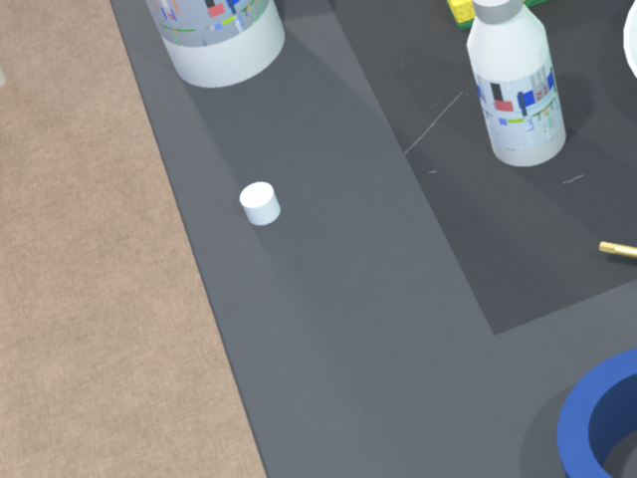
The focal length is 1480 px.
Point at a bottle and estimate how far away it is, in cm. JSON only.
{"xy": [516, 83], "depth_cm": 91.5}
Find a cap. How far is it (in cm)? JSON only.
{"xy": [260, 203], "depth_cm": 98.3}
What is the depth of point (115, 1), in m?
1.218
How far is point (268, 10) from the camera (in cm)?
109.3
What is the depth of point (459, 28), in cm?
107.5
